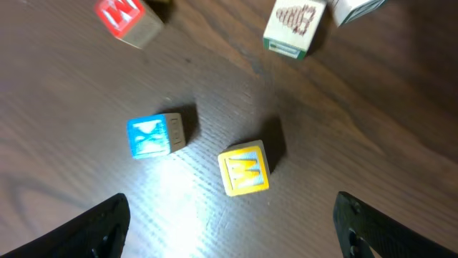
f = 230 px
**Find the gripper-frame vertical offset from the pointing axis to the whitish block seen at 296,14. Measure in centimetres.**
7.5 up

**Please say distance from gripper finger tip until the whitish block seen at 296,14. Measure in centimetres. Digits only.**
12.2

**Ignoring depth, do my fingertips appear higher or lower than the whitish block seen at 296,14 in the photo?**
lower

